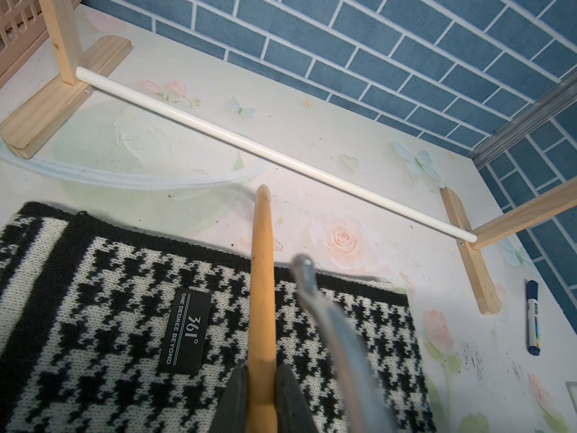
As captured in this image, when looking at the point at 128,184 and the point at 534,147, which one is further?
the point at 534,147

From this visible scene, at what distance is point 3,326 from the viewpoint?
125 millimetres

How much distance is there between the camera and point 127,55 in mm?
327

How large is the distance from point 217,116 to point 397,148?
0.368 meters

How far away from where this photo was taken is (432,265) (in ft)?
1.234

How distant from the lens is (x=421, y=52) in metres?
0.504

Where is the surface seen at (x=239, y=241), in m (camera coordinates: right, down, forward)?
(-0.054, 0.025, 0.251)

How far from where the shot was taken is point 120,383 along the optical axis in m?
0.138

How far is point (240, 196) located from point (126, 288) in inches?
5.92

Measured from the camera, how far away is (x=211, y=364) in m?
0.166

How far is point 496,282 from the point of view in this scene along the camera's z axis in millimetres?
428

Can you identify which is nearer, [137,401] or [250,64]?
[137,401]

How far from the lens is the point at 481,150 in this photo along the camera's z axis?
0.665m

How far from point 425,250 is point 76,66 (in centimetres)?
49.7

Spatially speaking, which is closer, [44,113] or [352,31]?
[44,113]

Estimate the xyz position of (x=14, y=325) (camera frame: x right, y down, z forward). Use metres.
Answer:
(-0.170, 0.063, 0.128)

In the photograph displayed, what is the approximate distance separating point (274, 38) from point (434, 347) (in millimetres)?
495
